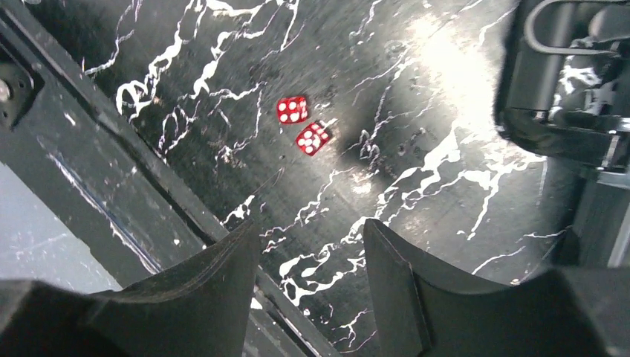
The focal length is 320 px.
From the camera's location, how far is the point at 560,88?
196 millimetres

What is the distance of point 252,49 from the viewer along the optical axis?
0.24 metres

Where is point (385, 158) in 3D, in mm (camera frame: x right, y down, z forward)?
(51, -17, 235)

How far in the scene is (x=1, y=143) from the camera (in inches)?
12.80

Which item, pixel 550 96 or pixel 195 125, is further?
pixel 195 125

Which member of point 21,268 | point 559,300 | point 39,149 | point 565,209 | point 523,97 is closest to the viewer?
point 559,300

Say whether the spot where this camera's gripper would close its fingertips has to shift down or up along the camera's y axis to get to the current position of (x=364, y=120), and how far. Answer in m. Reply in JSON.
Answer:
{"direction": "up", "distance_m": 0.063}

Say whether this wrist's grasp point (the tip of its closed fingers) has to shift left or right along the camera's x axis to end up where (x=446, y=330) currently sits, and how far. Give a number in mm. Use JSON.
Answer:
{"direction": "right", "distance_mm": 26}

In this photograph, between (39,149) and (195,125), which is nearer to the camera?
(195,125)

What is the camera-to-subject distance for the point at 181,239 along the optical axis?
0.30m

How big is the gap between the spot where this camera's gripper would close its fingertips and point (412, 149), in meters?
0.11

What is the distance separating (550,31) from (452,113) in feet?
0.22

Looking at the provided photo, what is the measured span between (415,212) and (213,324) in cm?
18.9

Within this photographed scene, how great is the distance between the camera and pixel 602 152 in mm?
163

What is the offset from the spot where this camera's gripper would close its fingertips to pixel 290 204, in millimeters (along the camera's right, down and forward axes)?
(-18, -1, 115)

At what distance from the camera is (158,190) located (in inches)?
11.65

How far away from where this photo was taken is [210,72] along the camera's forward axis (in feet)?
0.82

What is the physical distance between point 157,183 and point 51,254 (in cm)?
17.8

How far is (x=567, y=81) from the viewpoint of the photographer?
194mm

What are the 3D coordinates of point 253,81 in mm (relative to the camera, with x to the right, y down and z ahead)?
(-47, -76, 243)

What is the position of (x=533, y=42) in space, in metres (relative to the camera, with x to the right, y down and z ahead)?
(0.117, -0.075, 0.171)

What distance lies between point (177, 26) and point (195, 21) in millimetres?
16

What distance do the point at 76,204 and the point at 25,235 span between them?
0.09 m

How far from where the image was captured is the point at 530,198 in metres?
0.22

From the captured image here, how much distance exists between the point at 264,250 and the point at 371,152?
12.9cm

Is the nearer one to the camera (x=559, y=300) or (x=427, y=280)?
(x=559, y=300)

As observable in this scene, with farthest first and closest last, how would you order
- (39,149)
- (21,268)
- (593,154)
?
(21,268), (39,149), (593,154)
